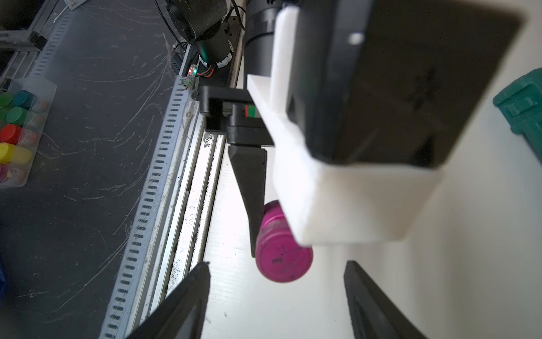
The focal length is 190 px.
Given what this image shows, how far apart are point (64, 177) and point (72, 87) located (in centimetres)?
19.3

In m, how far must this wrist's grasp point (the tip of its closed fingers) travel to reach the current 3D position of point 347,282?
0.038

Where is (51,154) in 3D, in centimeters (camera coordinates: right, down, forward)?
(-43.7, -2.3, 37.3)

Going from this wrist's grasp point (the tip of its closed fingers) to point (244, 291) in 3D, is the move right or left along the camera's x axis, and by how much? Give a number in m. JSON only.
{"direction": "left", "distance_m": 0.042}

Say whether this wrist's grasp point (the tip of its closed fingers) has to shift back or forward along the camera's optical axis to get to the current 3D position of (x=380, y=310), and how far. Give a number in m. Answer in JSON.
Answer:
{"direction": "back", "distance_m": 0.028}

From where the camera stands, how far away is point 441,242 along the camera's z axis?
0.263 m

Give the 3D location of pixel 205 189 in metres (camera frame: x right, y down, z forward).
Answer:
(-0.117, 0.036, 0.326)

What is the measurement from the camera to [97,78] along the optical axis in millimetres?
412

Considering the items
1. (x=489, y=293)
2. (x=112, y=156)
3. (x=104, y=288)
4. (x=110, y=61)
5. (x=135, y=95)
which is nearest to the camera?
(x=489, y=293)

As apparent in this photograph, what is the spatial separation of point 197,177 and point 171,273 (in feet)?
0.474

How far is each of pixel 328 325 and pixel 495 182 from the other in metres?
0.307

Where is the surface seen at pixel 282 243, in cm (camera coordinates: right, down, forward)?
(0.5, 4.0, 10.7)

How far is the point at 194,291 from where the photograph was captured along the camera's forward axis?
81mm

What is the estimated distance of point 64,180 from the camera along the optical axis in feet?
1.163

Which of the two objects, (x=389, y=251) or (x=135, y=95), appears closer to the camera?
(x=389, y=251)

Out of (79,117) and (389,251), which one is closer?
(389,251)

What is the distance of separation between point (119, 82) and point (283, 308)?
1.670 feet

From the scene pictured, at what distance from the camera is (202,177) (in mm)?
328

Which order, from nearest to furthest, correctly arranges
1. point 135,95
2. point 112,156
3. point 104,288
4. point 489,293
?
point 489,293, point 104,288, point 112,156, point 135,95

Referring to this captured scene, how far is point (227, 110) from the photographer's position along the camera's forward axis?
0.108m

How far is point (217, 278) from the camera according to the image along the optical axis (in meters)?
0.284

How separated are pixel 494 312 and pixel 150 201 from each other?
50.8 centimetres

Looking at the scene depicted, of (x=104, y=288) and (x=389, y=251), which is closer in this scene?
(x=389, y=251)

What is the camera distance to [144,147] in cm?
35.4

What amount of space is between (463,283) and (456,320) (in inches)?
1.71

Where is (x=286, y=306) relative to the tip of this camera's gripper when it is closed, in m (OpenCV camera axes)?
(0.017, 0.130, 0.169)

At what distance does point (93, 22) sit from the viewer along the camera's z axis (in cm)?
46.0
